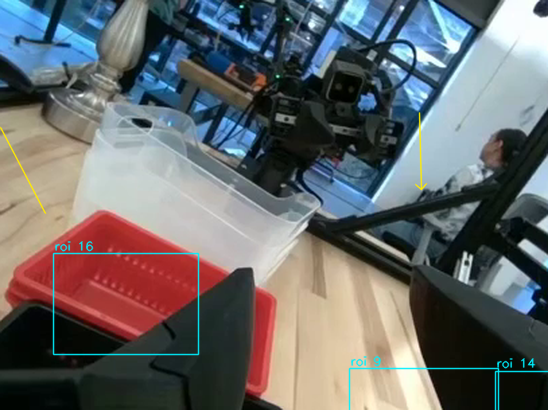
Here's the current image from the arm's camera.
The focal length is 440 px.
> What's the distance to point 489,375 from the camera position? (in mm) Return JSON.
{"result_mm": 69}
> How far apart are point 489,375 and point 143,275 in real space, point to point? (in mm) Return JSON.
{"result_mm": 309}
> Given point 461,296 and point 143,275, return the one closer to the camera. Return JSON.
{"result": "point 461,296"}
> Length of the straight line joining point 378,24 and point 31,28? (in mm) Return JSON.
{"result_mm": 3062}
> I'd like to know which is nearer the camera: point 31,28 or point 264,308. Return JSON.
{"result": "point 264,308"}
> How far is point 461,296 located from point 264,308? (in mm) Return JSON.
{"result_mm": 265}
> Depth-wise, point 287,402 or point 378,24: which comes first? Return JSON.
{"result": "point 287,402"}
